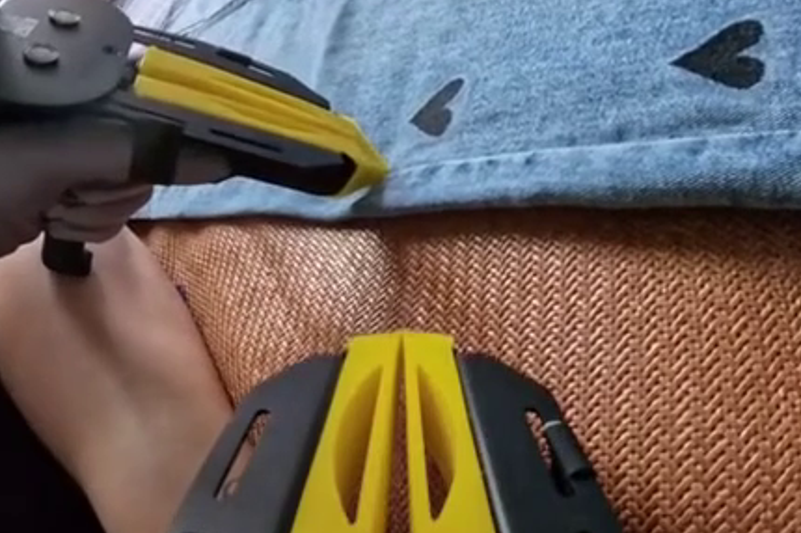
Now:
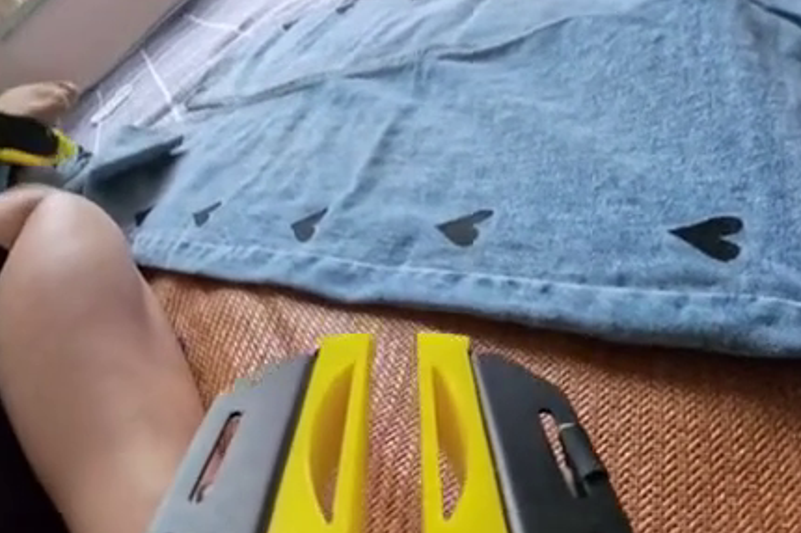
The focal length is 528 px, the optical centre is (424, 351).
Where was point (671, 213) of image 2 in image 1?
[671, 39]
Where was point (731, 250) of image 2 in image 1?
[753, 69]
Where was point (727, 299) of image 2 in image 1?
[758, 138]
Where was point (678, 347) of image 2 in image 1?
[702, 206]
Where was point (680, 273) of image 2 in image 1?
[693, 113]
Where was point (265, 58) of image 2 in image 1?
out of view
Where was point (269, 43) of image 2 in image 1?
out of view
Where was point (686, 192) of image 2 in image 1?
[685, 3]
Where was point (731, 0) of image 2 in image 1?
out of view
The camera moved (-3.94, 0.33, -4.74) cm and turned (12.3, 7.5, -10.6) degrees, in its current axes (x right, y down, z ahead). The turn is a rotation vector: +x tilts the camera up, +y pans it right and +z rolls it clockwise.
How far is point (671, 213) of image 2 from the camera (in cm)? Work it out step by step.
Same point in image 1: (671, 39)
Lens distortion: too large to triangulate
Depth by eye ≈ 27.7 cm
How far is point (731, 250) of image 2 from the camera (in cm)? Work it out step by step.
Same point in image 1: (753, 69)
Lens distortion: too large to triangulate
Depth by eye ≈ 24.5 cm
